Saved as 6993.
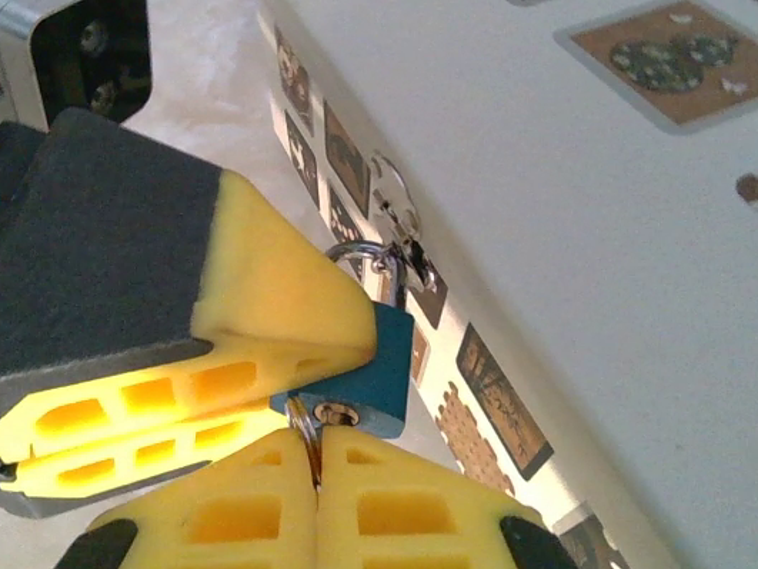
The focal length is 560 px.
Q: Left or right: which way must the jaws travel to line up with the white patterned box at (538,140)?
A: Right
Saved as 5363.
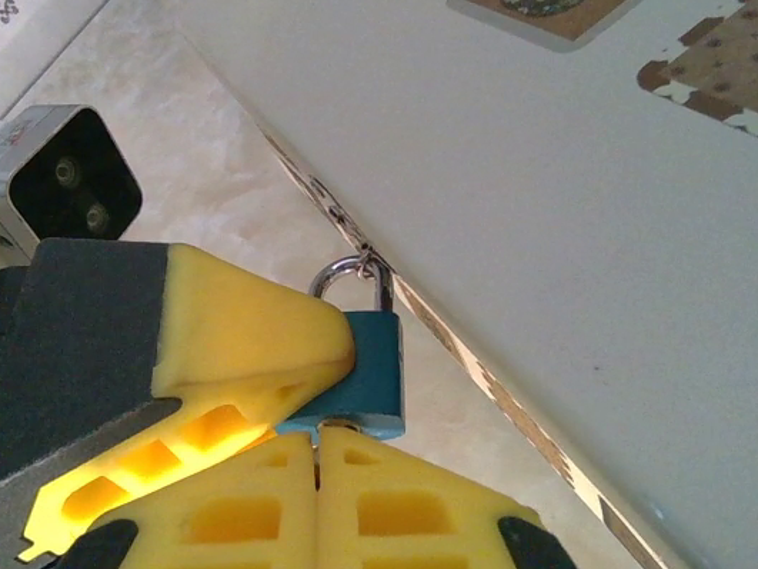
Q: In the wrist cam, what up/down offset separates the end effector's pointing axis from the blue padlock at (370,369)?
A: Up by 6 millimetres
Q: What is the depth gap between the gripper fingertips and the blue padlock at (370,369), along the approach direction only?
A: 15 millimetres
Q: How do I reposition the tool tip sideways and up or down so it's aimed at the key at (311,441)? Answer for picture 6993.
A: Left by 0 millimetres, up by 9 millimetres
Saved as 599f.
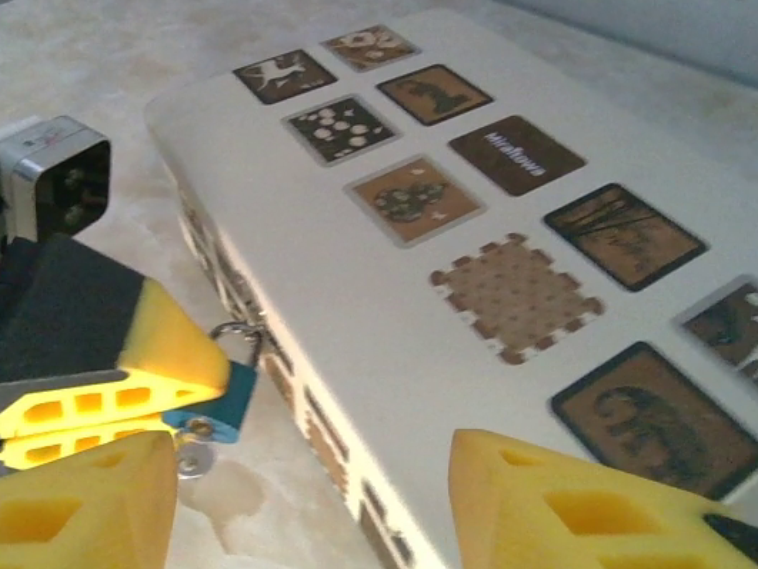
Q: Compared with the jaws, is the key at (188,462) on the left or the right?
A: Left
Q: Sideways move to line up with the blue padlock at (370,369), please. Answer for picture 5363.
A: Right by 11 millimetres
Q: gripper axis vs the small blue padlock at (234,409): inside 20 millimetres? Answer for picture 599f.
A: No
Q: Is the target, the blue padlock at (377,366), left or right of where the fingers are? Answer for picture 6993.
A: Right
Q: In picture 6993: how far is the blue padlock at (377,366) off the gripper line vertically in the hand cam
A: Up by 7 millimetres
